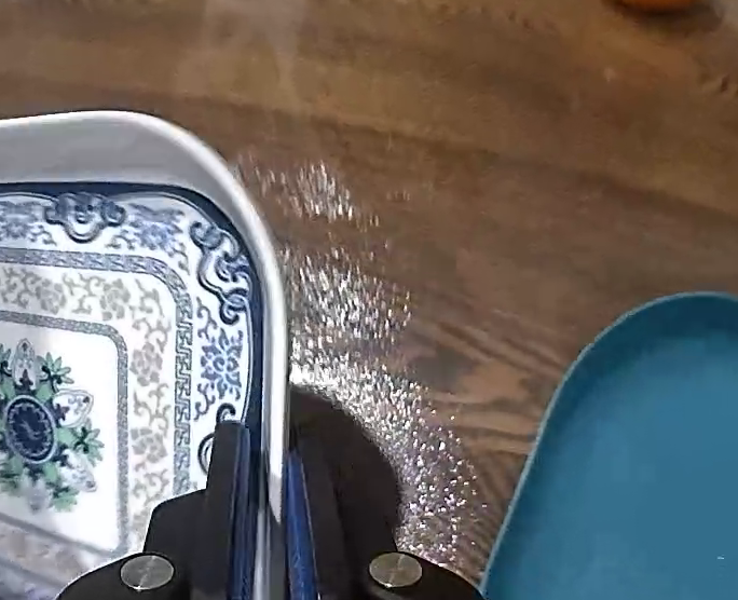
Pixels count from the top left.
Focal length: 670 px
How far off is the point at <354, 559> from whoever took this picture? 8.5 centimetres.
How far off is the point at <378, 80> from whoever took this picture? 25.0 centimetres.
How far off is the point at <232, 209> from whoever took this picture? 11.8 centimetres.
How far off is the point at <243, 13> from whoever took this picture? 28.0 centimetres.
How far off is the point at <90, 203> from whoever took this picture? 13.4 centimetres.
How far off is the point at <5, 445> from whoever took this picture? 14.6 centimetres.
